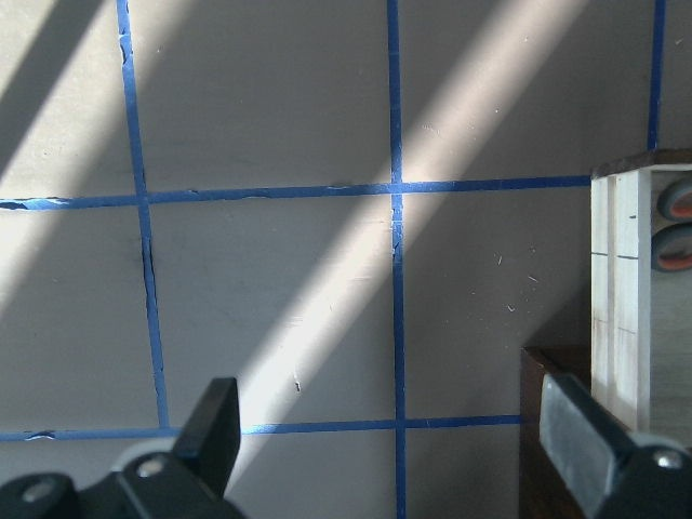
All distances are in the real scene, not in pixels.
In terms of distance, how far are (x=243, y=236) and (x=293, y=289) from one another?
0.224 ft

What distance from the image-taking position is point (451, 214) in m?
0.474

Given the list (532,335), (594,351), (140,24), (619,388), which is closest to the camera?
(619,388)

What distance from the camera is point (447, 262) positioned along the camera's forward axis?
1.580 feet

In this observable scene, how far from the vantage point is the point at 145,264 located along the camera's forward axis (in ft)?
1.565

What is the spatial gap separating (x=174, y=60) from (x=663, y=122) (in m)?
0.448

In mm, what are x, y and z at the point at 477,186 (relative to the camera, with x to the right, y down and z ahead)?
(114, -67, 470)

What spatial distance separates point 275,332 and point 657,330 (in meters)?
0.323

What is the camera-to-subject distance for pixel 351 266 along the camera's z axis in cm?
48.0

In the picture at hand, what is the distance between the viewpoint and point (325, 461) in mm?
512

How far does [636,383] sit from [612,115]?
25.8 centimetres

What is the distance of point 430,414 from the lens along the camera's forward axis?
0.506 metres

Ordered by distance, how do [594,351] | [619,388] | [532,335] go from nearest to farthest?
[619,388] < [594,351] < [532,335]

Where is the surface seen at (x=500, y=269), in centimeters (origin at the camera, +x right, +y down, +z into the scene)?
(13.9, 1.1, 48.4)

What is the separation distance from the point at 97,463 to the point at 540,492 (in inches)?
17.00

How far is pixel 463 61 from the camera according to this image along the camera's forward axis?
452mm

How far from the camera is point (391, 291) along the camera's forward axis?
19.10 inches

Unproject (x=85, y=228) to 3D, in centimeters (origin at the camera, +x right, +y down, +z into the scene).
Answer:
(-25.1, -2.7, 47.0)

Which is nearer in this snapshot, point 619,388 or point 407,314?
point 619,388

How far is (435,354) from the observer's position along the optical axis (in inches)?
19.52

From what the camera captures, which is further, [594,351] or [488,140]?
[488,140]

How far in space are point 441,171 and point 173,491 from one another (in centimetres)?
41.4

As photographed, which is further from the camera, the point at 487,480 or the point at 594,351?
the point at 487,480
